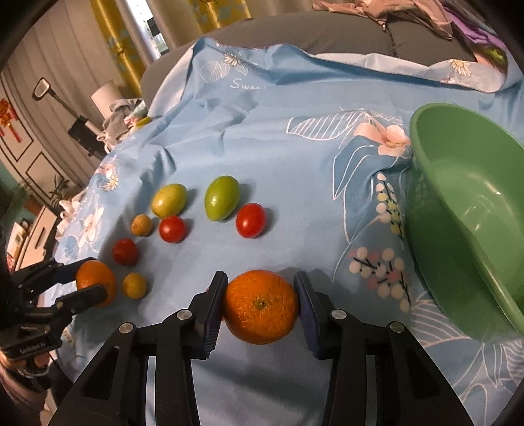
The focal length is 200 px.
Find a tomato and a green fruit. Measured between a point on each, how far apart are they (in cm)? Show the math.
Tomato: at (250, 218), depth ≈ 16.1 cm
Green fruit: at (222, 194), depth ≈ 17.8 cm
Difference in the image plane ≈ 3.4 cm
Depth difference = 17.8 - 16.1 = 1.7 cm
Distance = √(difference in the image plane² + depth difference²) = √(3.4² + 1.7²) = 3.8 cm
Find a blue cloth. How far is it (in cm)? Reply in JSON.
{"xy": [311, 136], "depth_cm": 20.7}
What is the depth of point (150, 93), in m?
0.495
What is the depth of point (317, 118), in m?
0.202
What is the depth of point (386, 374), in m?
0.047
